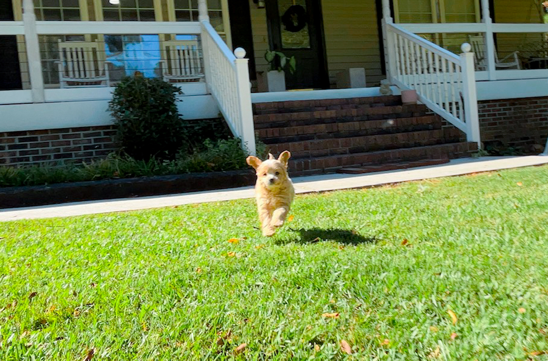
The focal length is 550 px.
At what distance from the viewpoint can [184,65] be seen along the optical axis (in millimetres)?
8984

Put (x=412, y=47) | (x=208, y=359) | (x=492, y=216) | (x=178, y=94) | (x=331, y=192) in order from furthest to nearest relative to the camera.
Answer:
(x=412, y=47)
(x=178, y=94)
(x=331, y=192)
(x=492, y=216)
(x=208, y=359)

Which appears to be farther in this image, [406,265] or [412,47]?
[412,47]

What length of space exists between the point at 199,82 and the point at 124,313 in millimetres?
6685

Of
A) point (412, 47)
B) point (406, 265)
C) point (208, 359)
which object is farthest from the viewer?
point (412, 47)

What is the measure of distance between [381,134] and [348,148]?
34.2 inches

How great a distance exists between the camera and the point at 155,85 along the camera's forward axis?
7.43 m

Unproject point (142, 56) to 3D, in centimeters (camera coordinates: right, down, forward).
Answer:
(-205, -194, 862)

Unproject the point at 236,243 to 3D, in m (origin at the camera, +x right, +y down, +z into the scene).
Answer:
(-0.23, 0.38, 3.38)

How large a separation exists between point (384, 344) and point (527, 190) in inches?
136

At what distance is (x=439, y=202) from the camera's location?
443cm

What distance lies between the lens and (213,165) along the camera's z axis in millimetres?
6660

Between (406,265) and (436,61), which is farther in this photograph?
(436,61)

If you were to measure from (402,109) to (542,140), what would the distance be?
3770mm

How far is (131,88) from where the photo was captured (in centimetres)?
730

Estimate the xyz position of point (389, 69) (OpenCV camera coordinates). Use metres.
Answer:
(2.12, -2.03, 10.10)

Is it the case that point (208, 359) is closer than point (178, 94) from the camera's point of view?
Yes

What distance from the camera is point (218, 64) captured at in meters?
7.96

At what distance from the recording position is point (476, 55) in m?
11.5

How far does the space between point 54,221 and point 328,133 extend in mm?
4814

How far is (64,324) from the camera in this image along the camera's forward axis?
2164 millimetres

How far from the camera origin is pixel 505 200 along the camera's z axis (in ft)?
14.1

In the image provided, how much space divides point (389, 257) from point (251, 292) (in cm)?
79
